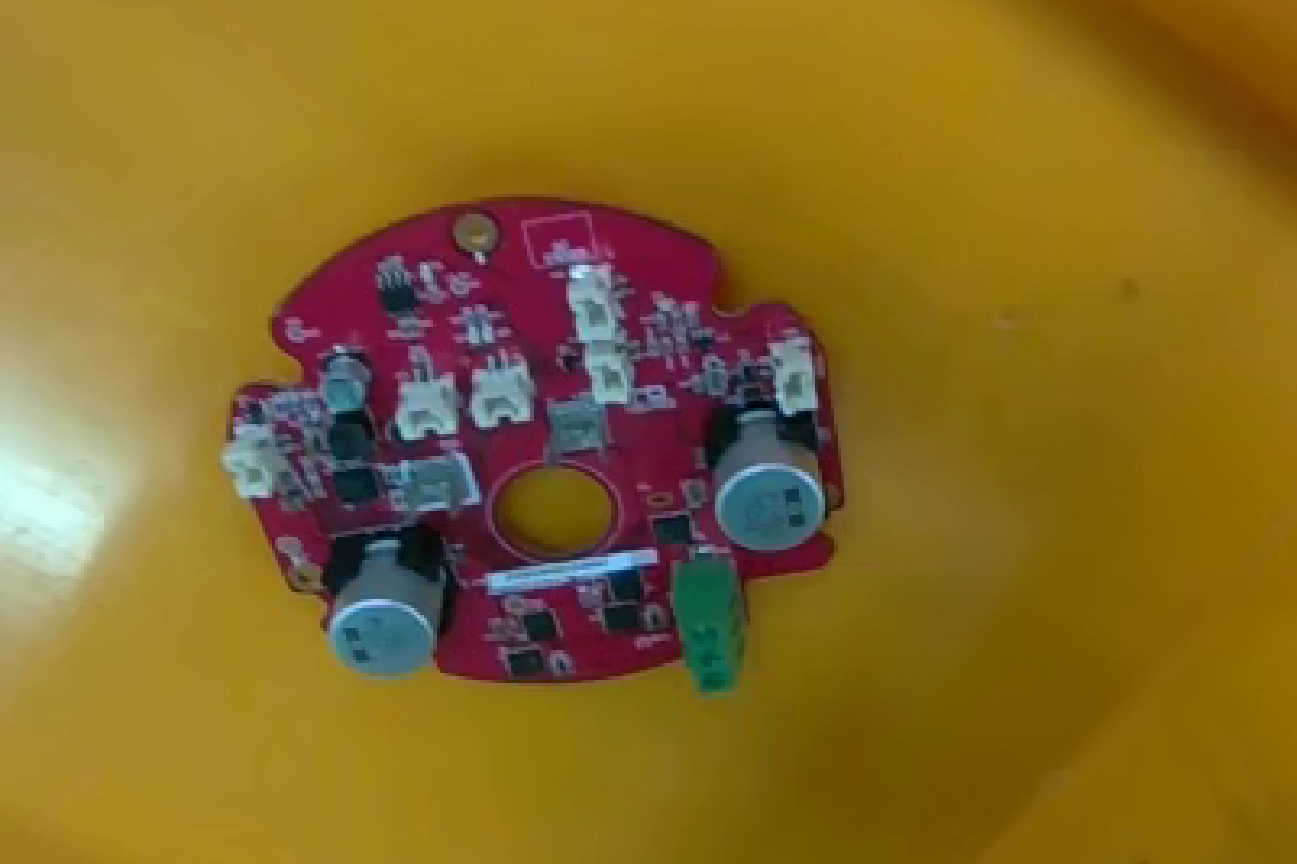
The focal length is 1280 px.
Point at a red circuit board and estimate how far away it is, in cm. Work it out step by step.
Location: (422, 302)
Edge pixels: (231, 441), (836, 441)
Apparent size = 836 - 231 = 605 px
Physical size ~ 9.0 cm
Distance from the camera = focal length * physical size / apparent size = 1280 * 9.0 / 605 = 19.0 cm
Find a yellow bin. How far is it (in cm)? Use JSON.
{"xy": [994, 37], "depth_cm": 18.4}
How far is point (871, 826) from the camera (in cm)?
23.7
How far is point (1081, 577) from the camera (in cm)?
21.8
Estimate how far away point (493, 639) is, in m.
0.213
